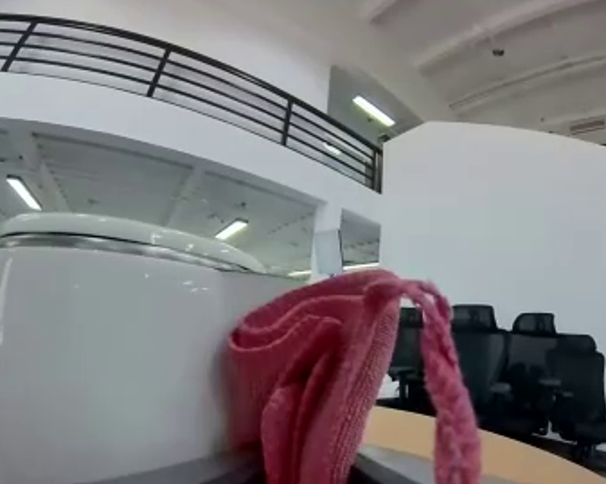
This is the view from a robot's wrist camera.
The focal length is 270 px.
Query: farther from camera: the point at (446, 285) or the point at (347, 114)?
Result: the point at (347, 114)
Query: distance from camera to the point at (256, 80)?
Result: 318 centimeters
Query: If I'm looking through this camera, how far away is the point at (504, 202)?
Result: 243 centimeters
Query: Looking at this photo, what's the depth of the point at (380, 117)?
Result: 611 centimeters
Query: Looking at this photo, would you say the point at (76, 200) is nearer to the camera than the point at (211, 135)? True or false?
Result: false
Query: How much is the distance from the point at (504, 202) to the point at (347, 114)?
Result: 446 centimeters
Query: How far do you reckon the point at (256, 80) is from the point at (446, 285)?
Result: 320 centimeters
